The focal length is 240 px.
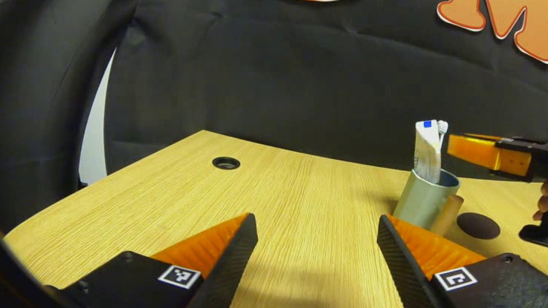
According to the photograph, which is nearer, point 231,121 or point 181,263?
point 181,263

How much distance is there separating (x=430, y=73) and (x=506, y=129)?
29.0cm

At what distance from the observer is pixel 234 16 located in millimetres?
442

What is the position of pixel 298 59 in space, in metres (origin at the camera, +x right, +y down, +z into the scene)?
(0.046, -0.222, 0.453)

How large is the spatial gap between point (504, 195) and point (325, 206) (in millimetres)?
534

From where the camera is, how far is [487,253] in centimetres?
25.2

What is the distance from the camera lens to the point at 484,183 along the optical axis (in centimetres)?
49.0

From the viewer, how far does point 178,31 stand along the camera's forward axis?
49.3 cm

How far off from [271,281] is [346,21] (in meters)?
0.515

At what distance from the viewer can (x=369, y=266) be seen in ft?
0.941

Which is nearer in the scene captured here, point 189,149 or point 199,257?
point 199,257

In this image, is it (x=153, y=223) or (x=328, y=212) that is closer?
(x=153, y=223)

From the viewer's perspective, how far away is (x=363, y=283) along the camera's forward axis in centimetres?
25.6

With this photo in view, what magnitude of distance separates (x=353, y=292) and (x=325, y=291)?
0.118ft

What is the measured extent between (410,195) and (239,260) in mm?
282

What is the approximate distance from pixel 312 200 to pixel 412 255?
1.152 ft

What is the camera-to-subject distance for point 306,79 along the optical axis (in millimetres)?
471

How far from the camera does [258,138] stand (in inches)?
23.21

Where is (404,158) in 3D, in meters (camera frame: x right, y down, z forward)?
(0.302, 0.020, 0.500)

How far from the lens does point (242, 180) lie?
1.572 ft

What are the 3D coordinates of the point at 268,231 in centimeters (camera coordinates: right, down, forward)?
(-1.3, 13.7, 35.5)
